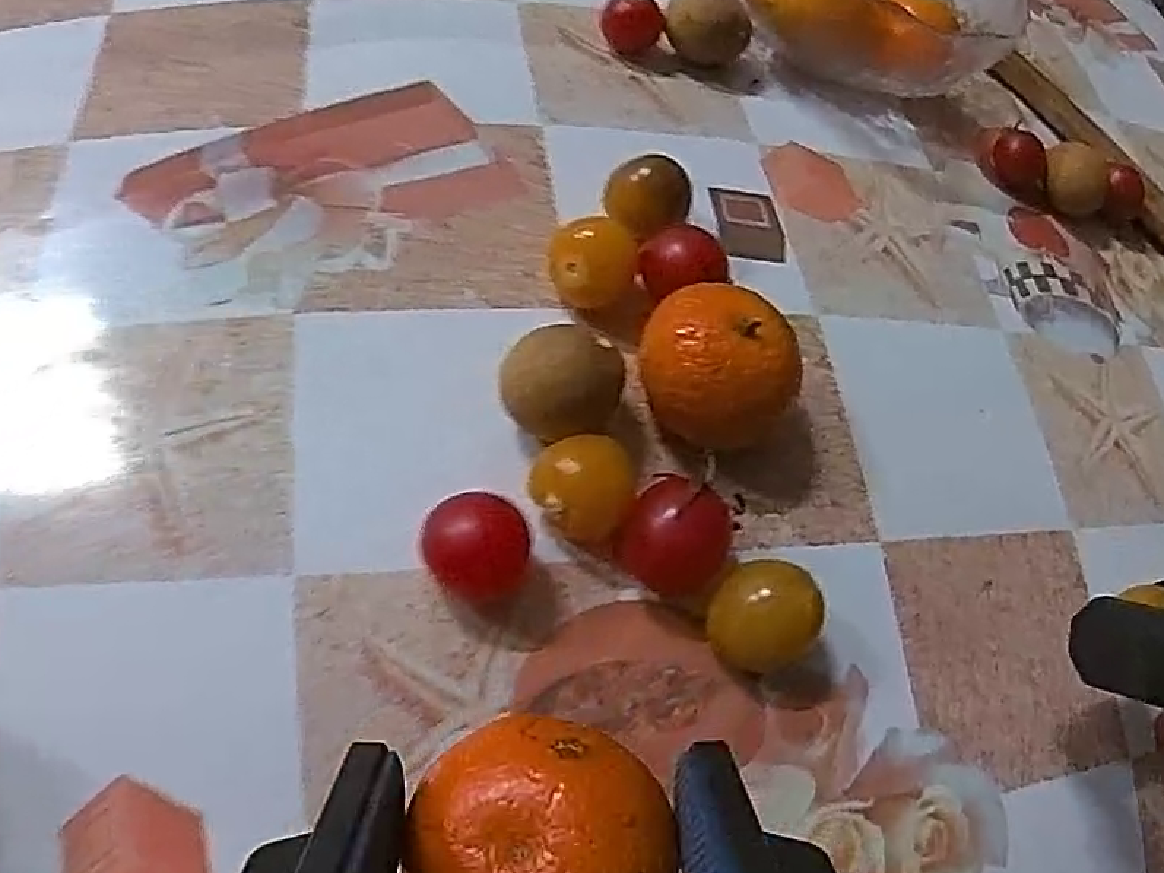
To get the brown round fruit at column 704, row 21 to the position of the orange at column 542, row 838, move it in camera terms 4.9 centimetres left, 19.2 centimetres down and 13.3 centimetres back.
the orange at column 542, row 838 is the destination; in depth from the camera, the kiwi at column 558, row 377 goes closer
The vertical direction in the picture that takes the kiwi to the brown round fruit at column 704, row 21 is up.
